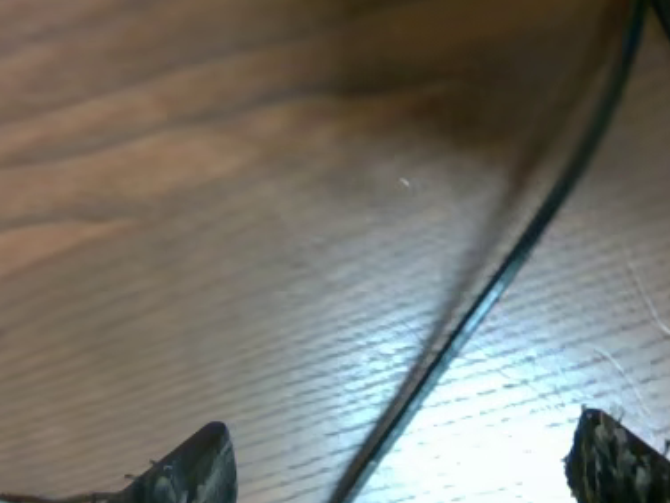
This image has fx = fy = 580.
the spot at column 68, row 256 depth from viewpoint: 18.2 cm
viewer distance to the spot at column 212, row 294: 17.4 cm
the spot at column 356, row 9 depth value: 15.0 cm
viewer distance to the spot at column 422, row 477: 17.3 cm
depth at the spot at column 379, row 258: 16.2 cm
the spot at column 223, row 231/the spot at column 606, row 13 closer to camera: The spot at column 606, row 13
